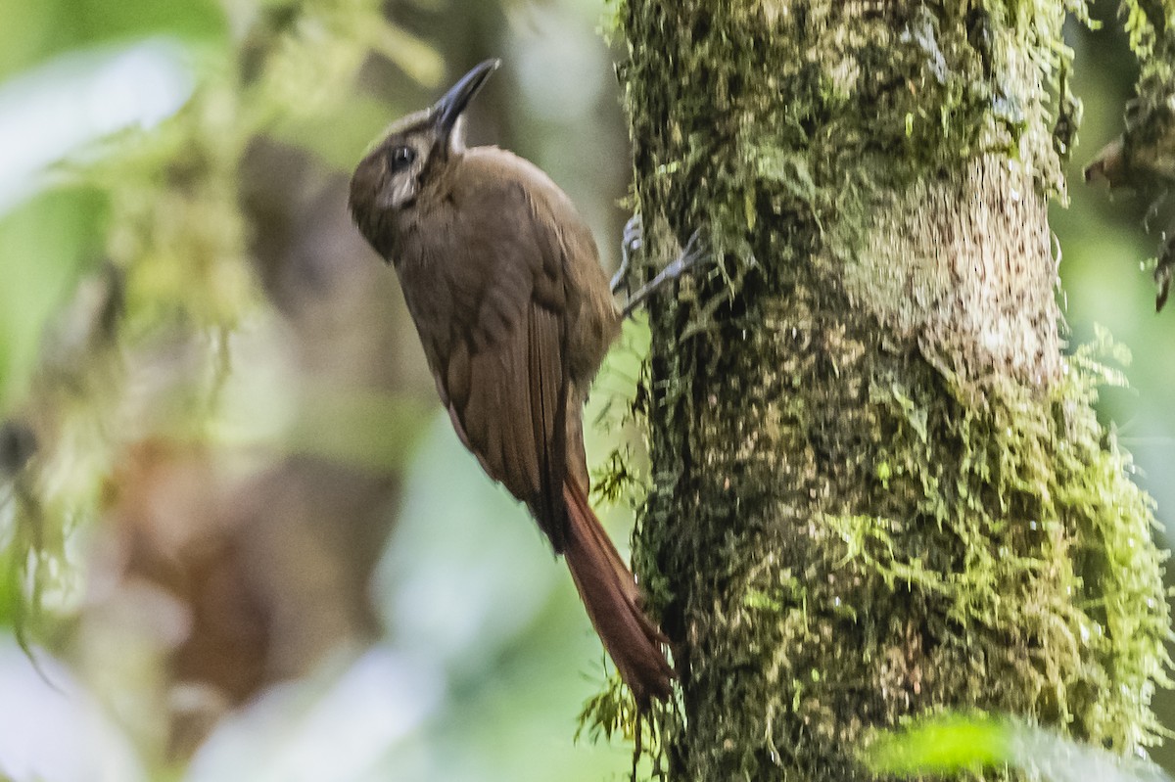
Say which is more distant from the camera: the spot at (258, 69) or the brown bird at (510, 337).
the spot at (258, 69)
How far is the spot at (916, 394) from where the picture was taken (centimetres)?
about 31.2 cm
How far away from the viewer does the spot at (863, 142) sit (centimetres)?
about 32.2 cm
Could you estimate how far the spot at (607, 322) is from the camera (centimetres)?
about 40.7 cm
